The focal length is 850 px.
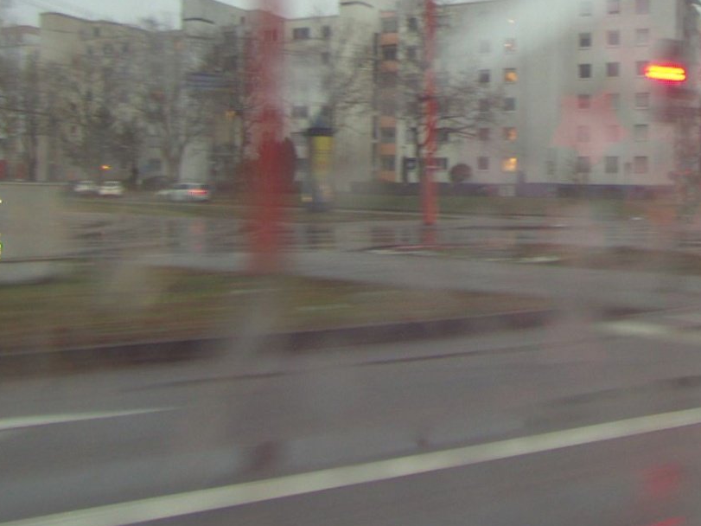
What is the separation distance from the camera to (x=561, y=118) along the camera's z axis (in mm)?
76732

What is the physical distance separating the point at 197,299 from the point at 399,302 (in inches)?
87.2

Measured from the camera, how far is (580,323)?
876 cm

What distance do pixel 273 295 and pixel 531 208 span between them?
4766cm

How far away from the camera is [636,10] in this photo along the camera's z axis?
7346 centimetres

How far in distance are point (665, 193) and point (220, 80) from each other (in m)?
10.2

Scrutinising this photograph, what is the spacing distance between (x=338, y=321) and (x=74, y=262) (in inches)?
361

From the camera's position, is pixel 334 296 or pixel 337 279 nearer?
pixel 334 296

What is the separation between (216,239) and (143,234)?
5797 cm

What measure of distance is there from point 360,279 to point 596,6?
231 feet

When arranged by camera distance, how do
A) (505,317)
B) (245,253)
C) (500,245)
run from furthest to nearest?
(500,245) > (245,253) > (505,317)

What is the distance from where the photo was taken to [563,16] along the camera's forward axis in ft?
250

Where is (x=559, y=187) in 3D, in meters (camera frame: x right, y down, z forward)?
(18.43, -6.32, 73.43)

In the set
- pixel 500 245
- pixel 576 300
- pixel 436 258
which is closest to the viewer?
pixel 576 300

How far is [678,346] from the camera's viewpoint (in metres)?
7.67

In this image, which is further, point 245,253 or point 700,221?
point 245,253

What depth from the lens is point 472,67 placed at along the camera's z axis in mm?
66840

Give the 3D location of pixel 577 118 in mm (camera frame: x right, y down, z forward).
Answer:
(21175, -12792, 77025)

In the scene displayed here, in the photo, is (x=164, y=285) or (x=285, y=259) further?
(x=285, y=259)

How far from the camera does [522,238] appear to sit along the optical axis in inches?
775

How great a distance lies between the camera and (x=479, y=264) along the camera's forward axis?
15.1 metres

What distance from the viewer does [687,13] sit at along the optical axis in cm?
7421

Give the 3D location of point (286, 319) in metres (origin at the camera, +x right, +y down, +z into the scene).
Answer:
(-0.57, 0.48, 7.82)
